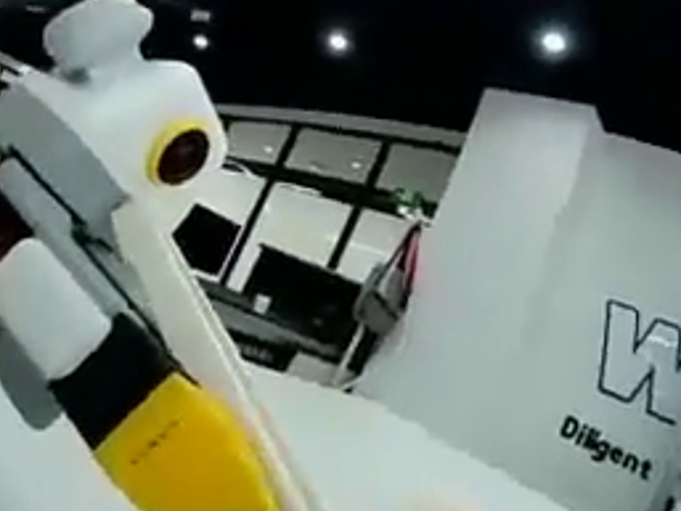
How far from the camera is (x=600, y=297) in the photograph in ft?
8.64

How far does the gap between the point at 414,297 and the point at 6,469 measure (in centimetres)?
273.8

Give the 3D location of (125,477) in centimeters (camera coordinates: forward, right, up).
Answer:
(9.9, -4.2, -4.4)

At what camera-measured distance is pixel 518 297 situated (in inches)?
102.45

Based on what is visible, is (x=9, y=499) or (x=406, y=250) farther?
(x=406, y=250)

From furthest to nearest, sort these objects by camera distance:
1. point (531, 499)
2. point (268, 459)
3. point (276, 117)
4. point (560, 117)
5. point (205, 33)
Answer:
point (276, 117) > point (205, 33) > point (560, 117) > point (531, 499) > point (268, 459)

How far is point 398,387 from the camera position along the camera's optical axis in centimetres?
276.1

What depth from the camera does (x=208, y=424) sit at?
0.10 m

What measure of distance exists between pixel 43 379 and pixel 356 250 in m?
3.92

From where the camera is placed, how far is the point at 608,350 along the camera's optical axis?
2.52 metres

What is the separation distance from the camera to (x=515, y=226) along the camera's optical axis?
2.73m

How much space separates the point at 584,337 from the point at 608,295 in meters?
0.25

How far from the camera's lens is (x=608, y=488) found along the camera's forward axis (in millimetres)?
2287

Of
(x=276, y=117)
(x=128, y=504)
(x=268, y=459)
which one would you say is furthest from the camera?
(x=276, y=117)

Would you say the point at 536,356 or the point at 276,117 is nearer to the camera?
the point at 536,356

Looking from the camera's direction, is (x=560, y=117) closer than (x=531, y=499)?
No

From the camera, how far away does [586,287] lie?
8.833 ft

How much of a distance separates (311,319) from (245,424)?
304.8 centimetres

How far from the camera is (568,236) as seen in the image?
2769 millimetres

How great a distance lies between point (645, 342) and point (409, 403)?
4.077 ft

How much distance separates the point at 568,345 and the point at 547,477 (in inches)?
26.03

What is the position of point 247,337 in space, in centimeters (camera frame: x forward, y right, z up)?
(240.3, -40.4, -35.9)

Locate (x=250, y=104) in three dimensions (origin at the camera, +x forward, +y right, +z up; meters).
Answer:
(5.187, -0.818, 1.464)
